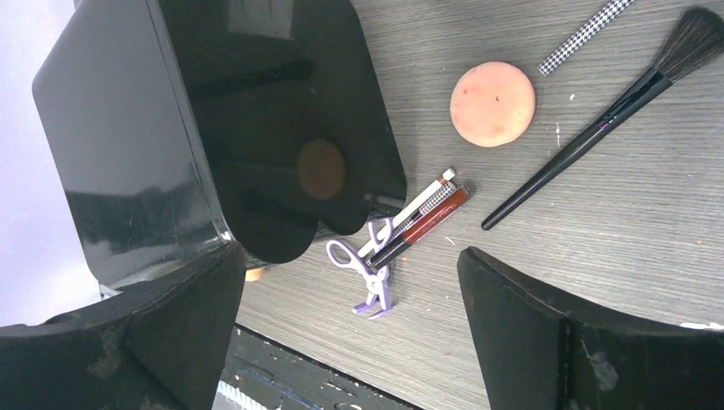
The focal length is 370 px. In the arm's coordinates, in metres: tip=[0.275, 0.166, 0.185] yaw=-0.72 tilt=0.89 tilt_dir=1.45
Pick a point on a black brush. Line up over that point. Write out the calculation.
Black brush: pixel (692, 47)
Going straight down, the gripper lands at: (478, 201)
Offset right in the image ~ 0.115 m
Offset up in the image ~ 0.097 m
Image right, in the arm's axes = (cos(yaw), sin(yaw)) = (cos(-0.72), sin(-0.72)) = (0.752, -0.659)
Image up, in the arm's axes = (-sin(yaw), cos(yaw)) = (0.659, 0.752)
Move = offset right * image right + offset up * image up = 0.115 * (0.752, -0.659) + 0.097 * (0.659, 0.752) = (0.150, -0.003) m
Target = tip + move = (0.275, 0.166) + (0.150, -0.003) = (0.425, 0.163) m
Length of the move = sqrt(0.150**2 + (-0.003)**2) = 0.150 m
Lined up already (within 0.02 m)? 0.150 >= 0.02, so no
